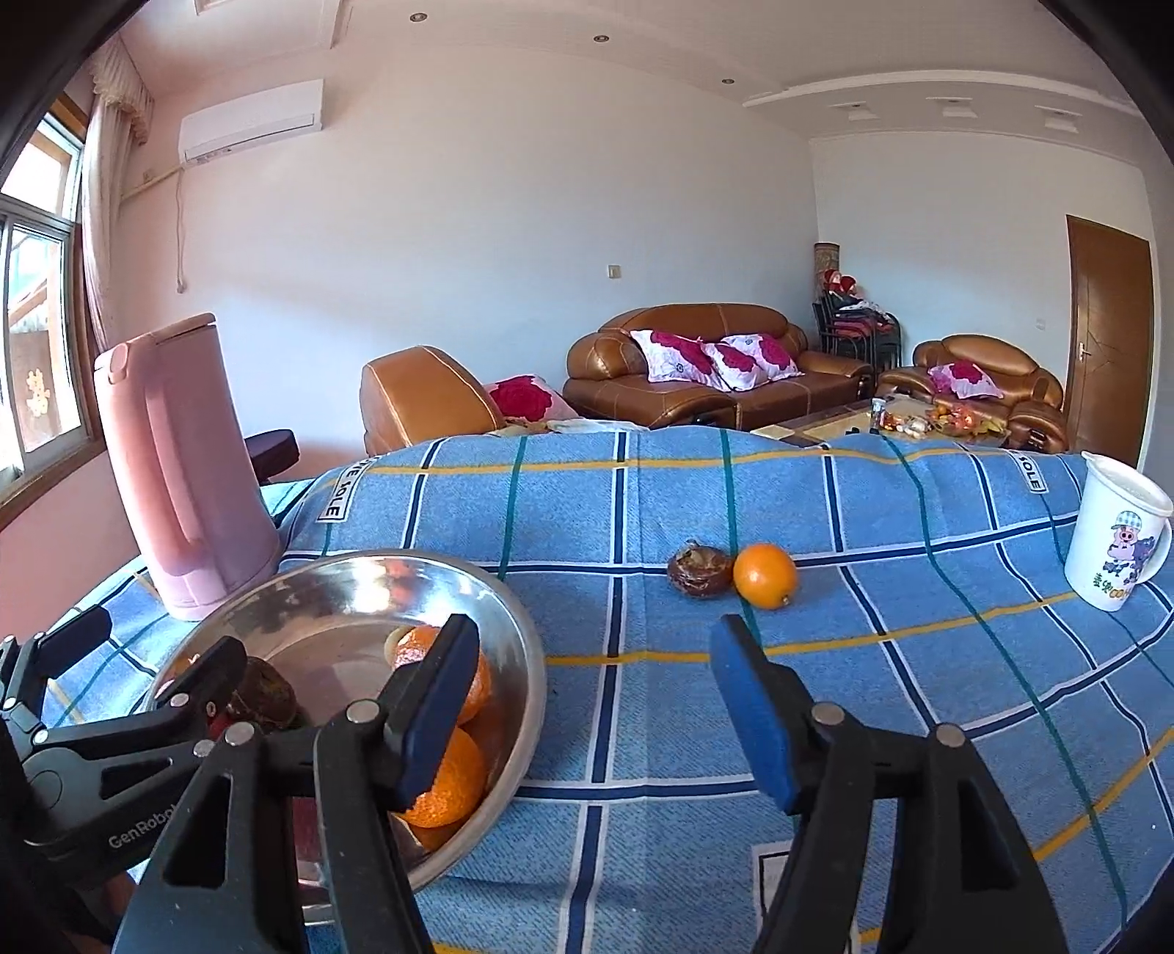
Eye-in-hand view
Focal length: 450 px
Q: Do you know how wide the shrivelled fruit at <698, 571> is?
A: 1.6 inches
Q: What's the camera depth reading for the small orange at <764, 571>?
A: 9.6 inches
